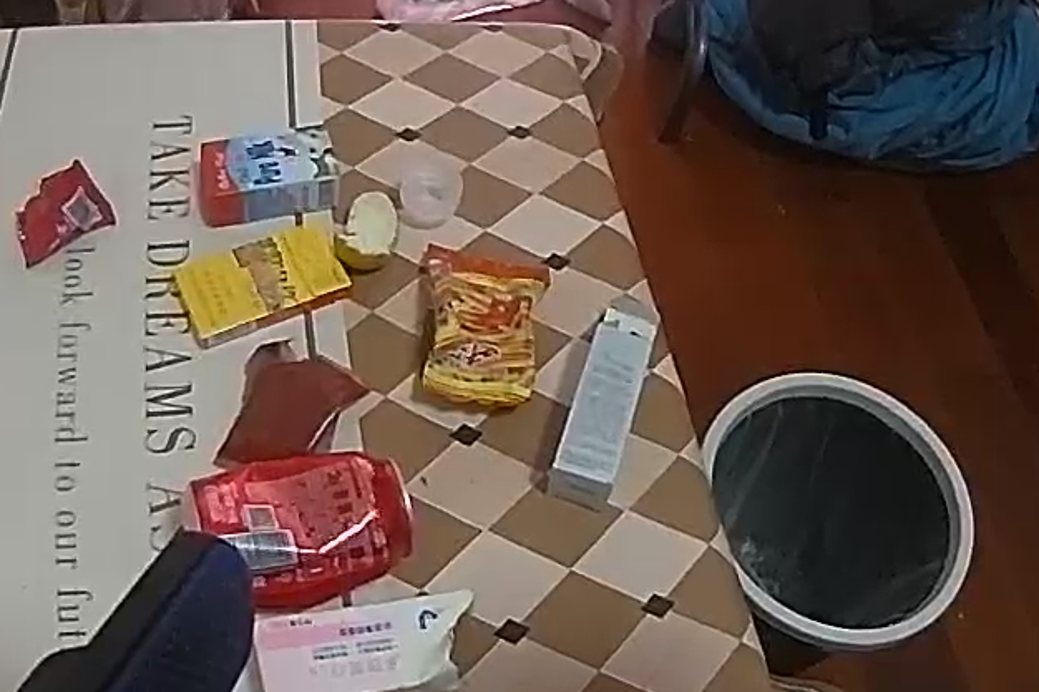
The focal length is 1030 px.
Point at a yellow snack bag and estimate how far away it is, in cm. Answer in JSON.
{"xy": [475, 331], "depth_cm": 61.4}
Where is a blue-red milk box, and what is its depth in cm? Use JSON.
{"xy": [268, 176], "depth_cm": 62.2}
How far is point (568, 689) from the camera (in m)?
0.501
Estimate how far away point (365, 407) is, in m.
0.575
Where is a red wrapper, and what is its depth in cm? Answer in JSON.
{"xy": [70, 209], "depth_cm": 56.0}
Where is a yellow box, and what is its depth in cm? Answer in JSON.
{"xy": [259, 287], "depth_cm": 59.0}
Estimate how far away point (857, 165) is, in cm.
154.8
